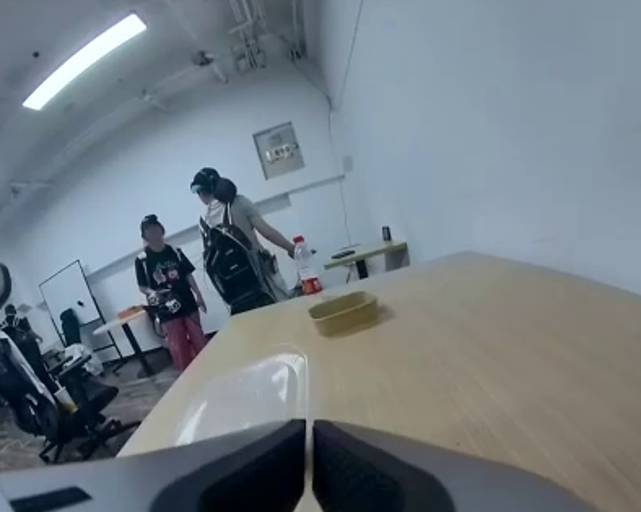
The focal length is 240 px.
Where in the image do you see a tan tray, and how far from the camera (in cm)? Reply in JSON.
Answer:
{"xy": [345, 312], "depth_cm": 54.3}

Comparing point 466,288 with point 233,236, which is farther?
point 233,236

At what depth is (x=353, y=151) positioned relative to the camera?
8.082 ft

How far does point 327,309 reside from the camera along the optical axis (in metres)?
0.628

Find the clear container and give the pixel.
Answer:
(248,387)

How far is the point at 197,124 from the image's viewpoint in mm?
2710

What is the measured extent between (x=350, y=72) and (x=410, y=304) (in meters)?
1.966

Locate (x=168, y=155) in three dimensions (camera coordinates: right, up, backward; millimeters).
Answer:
(-1880, 1333, -2729)

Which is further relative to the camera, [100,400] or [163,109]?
[163,109]

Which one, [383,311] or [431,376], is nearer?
[431,376]

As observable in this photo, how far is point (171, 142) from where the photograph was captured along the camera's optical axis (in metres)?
2.710

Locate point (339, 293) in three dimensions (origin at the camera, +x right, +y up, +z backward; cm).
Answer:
(6.6, -12.9, -84.1)

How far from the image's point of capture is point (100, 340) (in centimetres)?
274.3

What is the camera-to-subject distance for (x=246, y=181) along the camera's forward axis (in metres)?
2.857

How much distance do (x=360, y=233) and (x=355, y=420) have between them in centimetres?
263.7

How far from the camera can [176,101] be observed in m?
2.634

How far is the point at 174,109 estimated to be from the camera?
264.9 centimetres

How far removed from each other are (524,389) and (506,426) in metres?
0.066

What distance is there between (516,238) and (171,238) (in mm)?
3424
